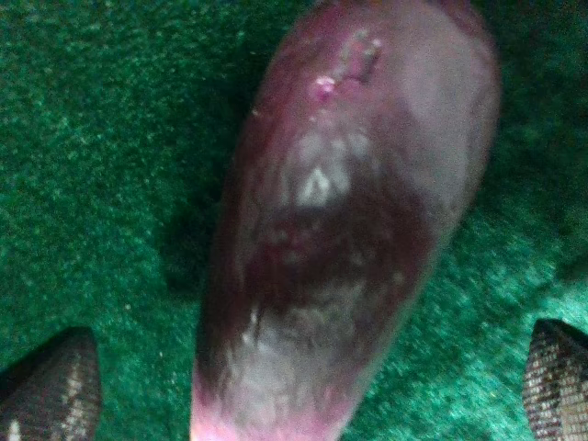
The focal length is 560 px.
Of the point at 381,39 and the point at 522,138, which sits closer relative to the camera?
the point at 381,39

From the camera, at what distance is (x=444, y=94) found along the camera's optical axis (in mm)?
93

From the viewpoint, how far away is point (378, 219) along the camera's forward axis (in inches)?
3.75

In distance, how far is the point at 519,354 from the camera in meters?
0.16

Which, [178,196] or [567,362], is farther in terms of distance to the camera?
[178,196]

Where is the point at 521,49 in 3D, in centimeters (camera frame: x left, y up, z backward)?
(-4.9, 3.8, -12.4)

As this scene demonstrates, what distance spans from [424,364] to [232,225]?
0.272 feet

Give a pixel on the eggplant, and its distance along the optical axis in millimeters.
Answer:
(350,230), 95 millimeters

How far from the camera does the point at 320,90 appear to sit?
91 mm

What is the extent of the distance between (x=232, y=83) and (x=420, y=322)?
0.264ft

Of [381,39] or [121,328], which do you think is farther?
[121,328]

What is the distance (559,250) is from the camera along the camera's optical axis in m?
0.14

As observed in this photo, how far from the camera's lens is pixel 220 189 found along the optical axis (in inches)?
5.38

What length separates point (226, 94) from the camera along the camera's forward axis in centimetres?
12.7

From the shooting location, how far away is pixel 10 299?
14.9 cm

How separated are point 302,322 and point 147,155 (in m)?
0.06

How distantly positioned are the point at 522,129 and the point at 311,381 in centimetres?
7.5

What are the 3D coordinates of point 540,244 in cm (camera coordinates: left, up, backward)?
(-6.2, -0.6, -14.3)
